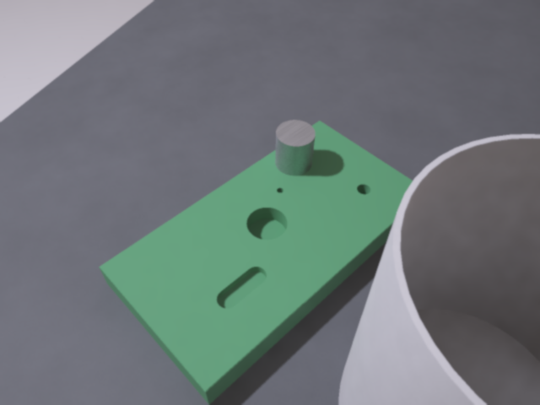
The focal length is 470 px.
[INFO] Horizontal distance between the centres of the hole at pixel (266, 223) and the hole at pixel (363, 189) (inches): 3.0
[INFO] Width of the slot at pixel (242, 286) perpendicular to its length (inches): 0.5
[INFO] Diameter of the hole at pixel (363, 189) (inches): 0.4
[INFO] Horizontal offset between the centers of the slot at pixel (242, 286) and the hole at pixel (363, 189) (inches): 4.6
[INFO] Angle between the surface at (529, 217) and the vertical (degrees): 0
